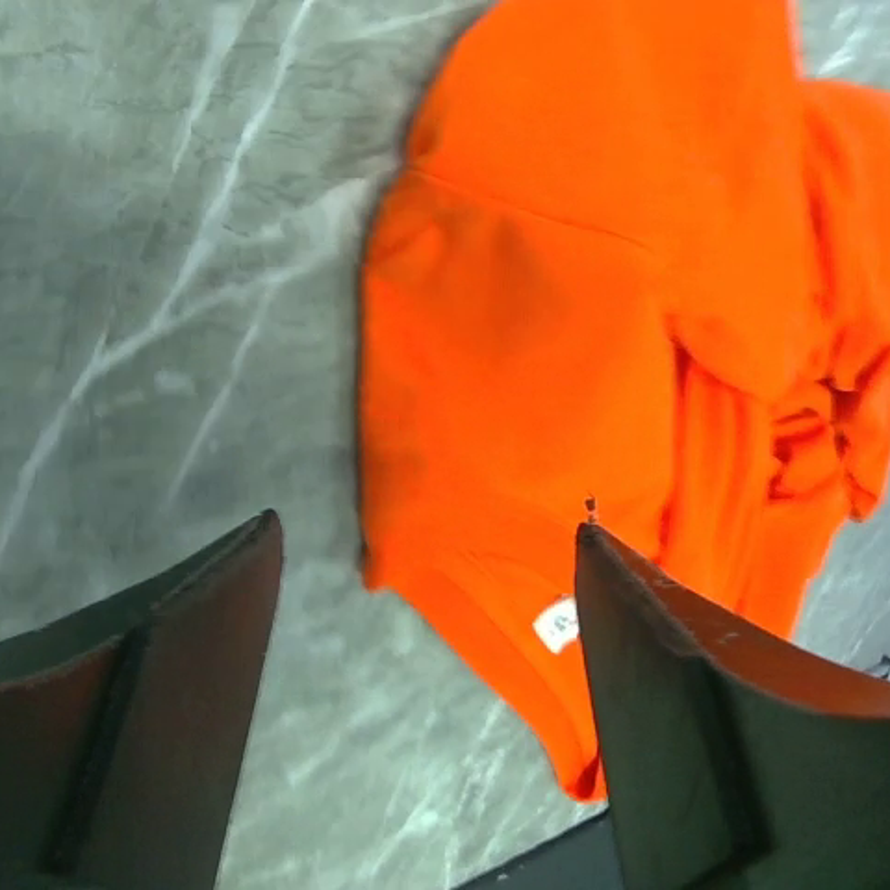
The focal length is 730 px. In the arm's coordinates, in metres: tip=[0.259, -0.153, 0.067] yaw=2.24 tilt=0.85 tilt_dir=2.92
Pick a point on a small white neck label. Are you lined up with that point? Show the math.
Small white neck label: at (555, 625)
Where the gripper would land, going straight down: (292, 456)
Error right in the picture ≈ 0.110 m
Error up in the picture ≈ -0.104 m
Picture right, in the arm's axes = (cos(yaw), sin(yaw)) = (cos(2.24), sin(2.24)) = (-0.620, 0.784)
Picture up, in the arm's axes = (-sin(yaw), cos(yaw)) = (-0.784, -0.620)
Move = error right × picture right + error up × picture up = 0.110 × (-0.620, 0.784) + (-0.104) × (-0.784, -0.620) = (0.013, 0.151) m
New position = tip + move = (0.259, -0.153) + (0.013, 0.151) = (0.272, -0.002) m
Length of the move = √(0.013² + 0.151²) = 0.152 m
Lined up (within 0.02 m)? 0.152 ≥ 0.02, so no
